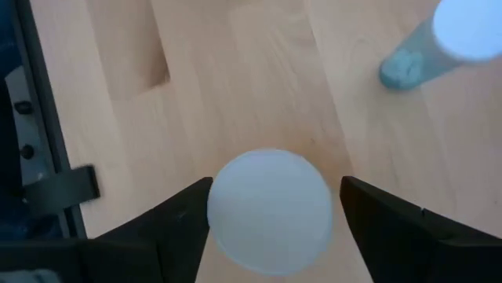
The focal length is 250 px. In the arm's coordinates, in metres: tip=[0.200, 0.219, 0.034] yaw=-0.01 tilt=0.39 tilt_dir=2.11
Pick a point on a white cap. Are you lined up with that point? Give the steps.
White cap: pixel (269, 211)
Spot straight below the gripper: (277, 186)
Gap right in the image ≈ 0.000 m
Gap up in the image ≈ -0.005 m
Image right, in the arm's axes = (cos(yaw), sin(yaw)) = (cos(-0.01), sin(-0.01)) = (1.000, -0.010)
Image up, in the arm's axes = (-sin(yaw), cos(yaw)) = (0.010, 1.000)
Move = gap right × image right + gap up × image up = 0.000 × (1.000, -0.010) + (-0.005) × (0.010, 1.000) = (0.000, -0.005) m
New position = tip + move = (0.200, 0.219) + (0.000, -0.005) = (0.200, 0.214) m
Length of the move = √(0.000² + (-0.005)²) = 0.005 m
Lined up (within 0.02 m)? 0.005 < 0.02, so yes
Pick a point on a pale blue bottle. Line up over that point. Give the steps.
Pale blue bottle: pixel (420, 58)
Spot straight below the gripper: (277, 186)
Gap right in the image ≈ 0.058 m
Gap up in the image ≈ 0.054 m
Image right, in the arm's axes = (cos(yaw), sin(yaw)) = (cos(-0.01), sin(-0.01)) = (1.000, -0.010)
Image up, in the arm's axes = (-sin(yaw), cos(yaw)) = (0.010, 1.000)
Move = gap right × image right + gap up × image up = 0.058 × (1.000, -0.010) + 0.054 × (0.010, 1.000) = (0.059, 0.053) m
New position = tip + move = (0.200, 0.219) + (0.059, 0.053) = (0.259, 0.272) m
Length of the move = √(0.059² + 0.053²) = 0.079 m
Already lined up (within 0.02 m)? 0.079 ≥ 0.02, so no
